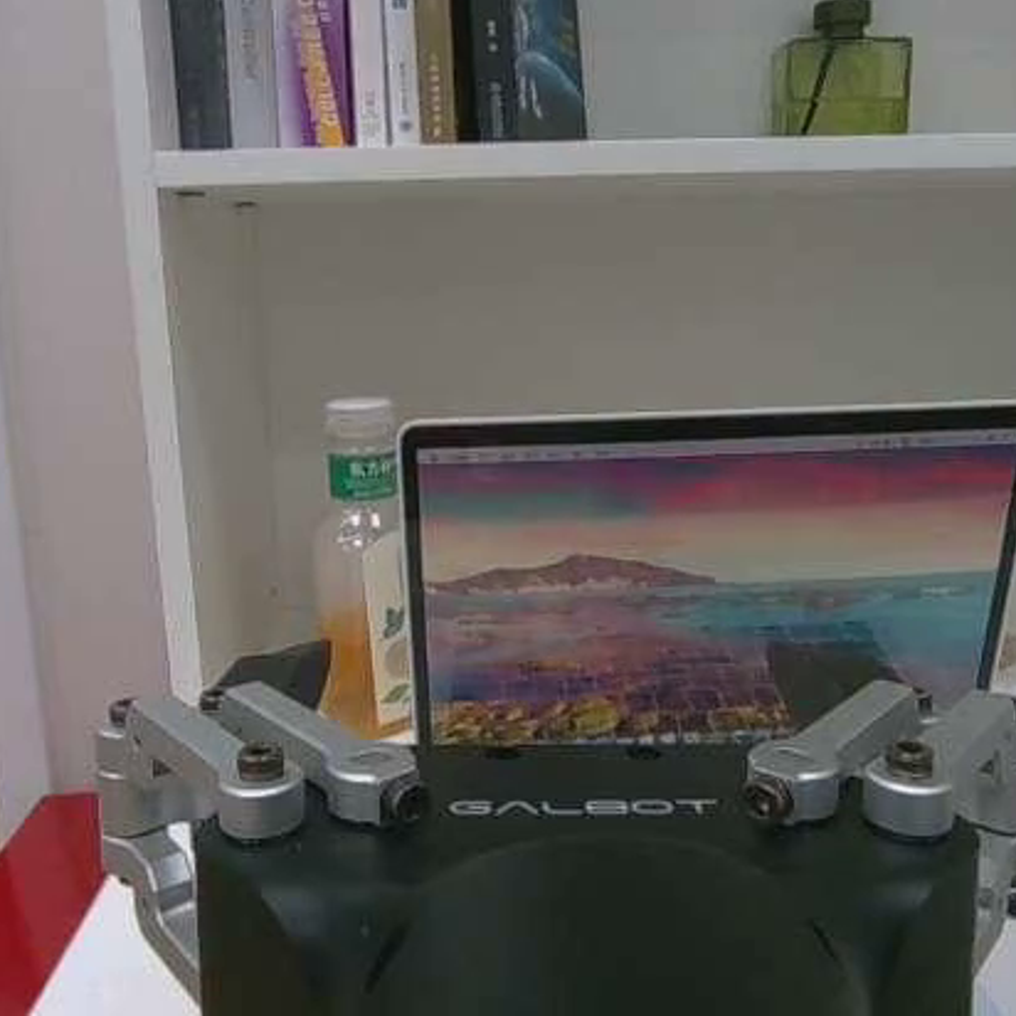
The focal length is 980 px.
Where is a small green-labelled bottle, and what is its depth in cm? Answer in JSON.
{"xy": [839, 80], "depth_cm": 70.5}
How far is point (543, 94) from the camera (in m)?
0.619
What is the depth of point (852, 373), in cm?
78.8
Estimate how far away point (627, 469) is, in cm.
45.3
